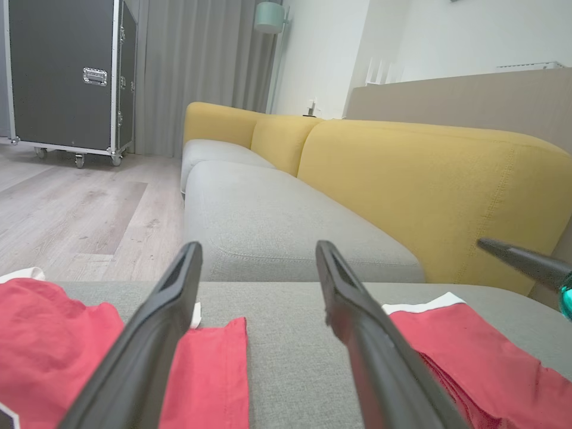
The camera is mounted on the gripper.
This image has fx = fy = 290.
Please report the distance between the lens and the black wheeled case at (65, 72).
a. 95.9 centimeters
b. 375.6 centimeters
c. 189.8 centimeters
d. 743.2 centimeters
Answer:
c. 189.8 centimeters
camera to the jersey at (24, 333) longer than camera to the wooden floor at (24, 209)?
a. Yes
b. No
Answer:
b. No
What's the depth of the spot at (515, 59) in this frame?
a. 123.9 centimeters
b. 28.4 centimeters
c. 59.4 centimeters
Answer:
a. 123.9 centimeters
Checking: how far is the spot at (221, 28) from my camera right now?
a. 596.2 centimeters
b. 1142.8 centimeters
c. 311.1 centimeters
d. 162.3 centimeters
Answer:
c. 311.1 centimeters
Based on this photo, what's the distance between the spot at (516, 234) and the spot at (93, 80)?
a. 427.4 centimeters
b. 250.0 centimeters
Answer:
b. 250.0 centimeters
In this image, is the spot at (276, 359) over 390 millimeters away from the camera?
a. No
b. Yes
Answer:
a. No
